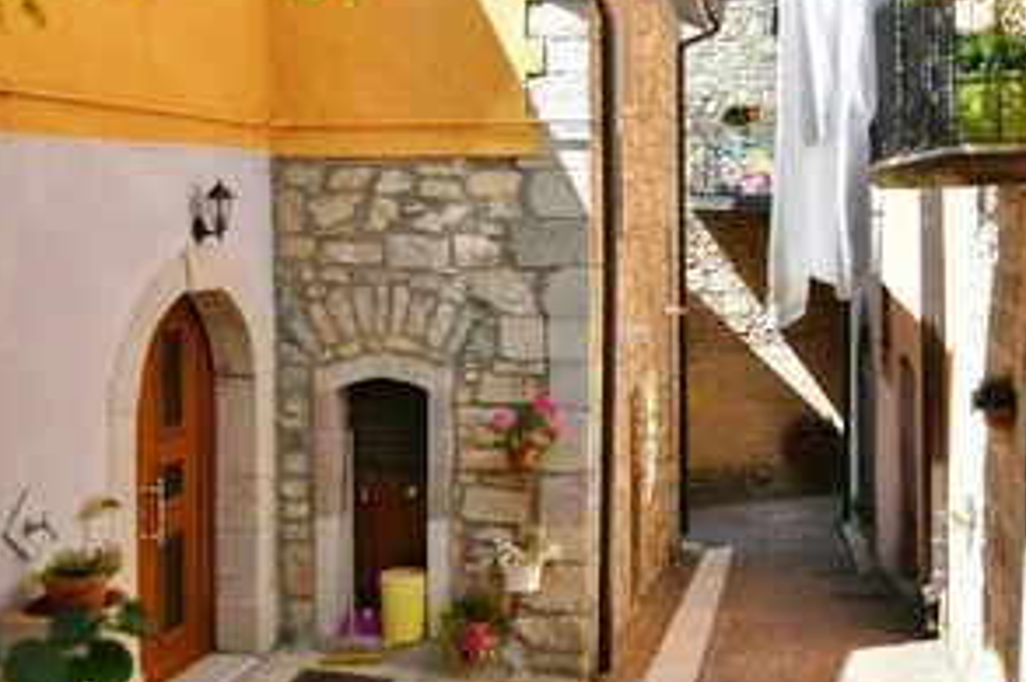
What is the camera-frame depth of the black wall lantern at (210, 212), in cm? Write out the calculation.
Edge pixels: (216, 179), (208, 242)
Physical size parallel to the image plane: about 36.8 cm
Size in the image = sqrt((216 - 208)^2 + (242 - 179)^2) = 64 px
Focal length: about 1360 px
Depth = focal length * physical size / size in the image = 1360 * 36.8 / 64 = 782.0 cm
